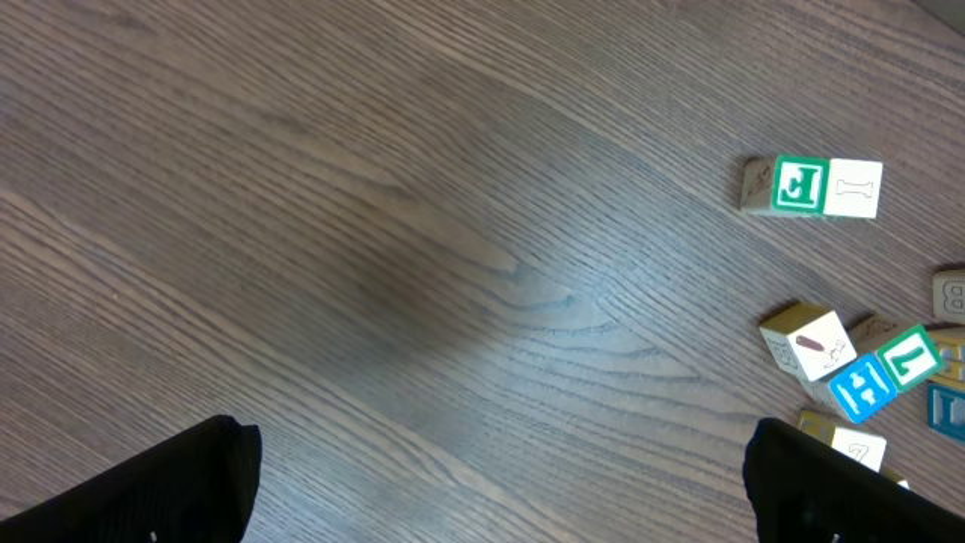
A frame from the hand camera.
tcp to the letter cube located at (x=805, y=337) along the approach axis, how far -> About 157 millimeters.
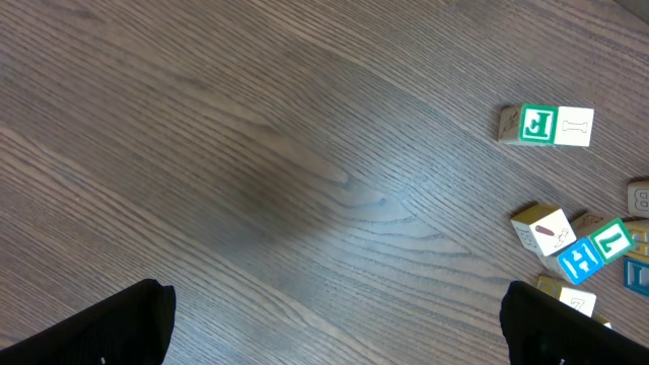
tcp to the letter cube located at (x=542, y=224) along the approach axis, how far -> About 157 millimeters.
